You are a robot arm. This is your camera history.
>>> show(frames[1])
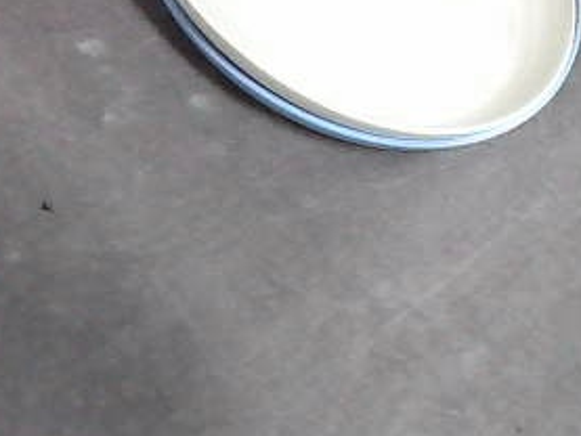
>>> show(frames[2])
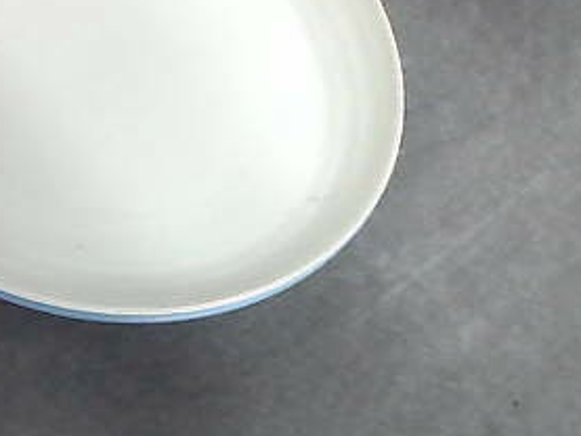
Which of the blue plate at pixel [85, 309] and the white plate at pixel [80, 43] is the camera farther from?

The white plate.

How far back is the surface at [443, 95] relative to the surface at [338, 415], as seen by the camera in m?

About 0.069 m.

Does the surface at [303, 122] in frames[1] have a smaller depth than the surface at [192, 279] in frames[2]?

No.

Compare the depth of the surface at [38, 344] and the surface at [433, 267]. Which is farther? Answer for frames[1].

The surface at [433, 267].

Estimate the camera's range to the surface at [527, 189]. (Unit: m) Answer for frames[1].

About 0.414 m.

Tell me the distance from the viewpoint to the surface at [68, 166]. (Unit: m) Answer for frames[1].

About 0.362 m.

